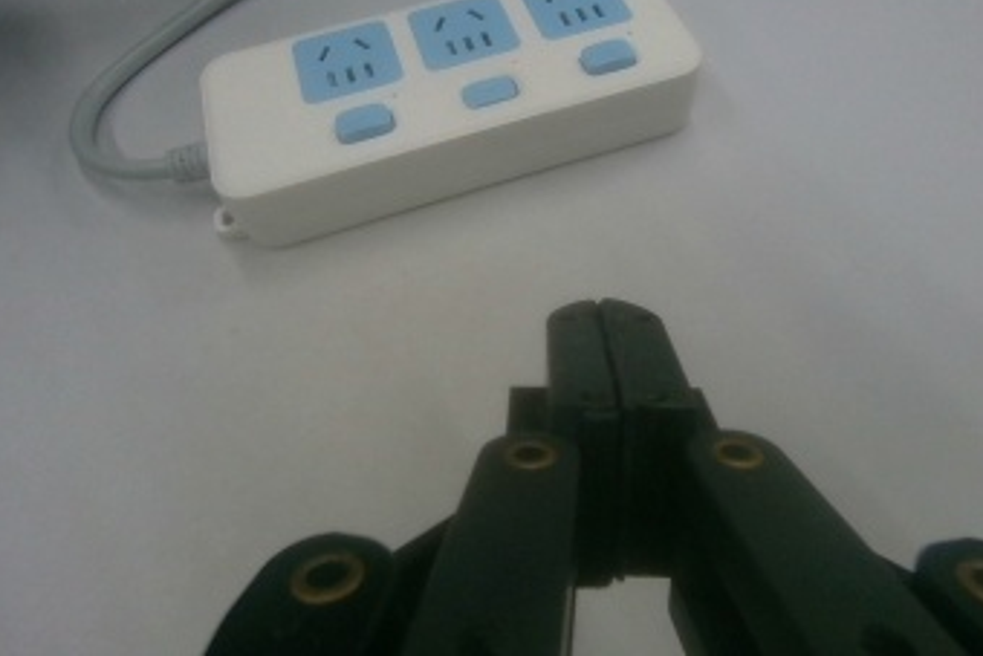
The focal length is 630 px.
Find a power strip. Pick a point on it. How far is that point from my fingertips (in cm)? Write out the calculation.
Where the fingertips would meet: pixel (592, 345), depth ≈ 11.2 cm
Power strip: pixel (391, 111), depth ≈ 20.6 cm
Ahead = object depth − fingertip depth = 20.6 − 11.2 = 9.4 cm
Right of the fingertips ≈ -5.8 cm
Down from the fingertips ≈ -7.1 cm
Distance = √(ahead² + right² + down²) = √(9.4² + (-5.8)² + (-7.1)²) = 13.1 cm
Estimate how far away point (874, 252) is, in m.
0.209
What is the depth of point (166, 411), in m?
0.189
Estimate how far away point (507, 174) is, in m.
0.223
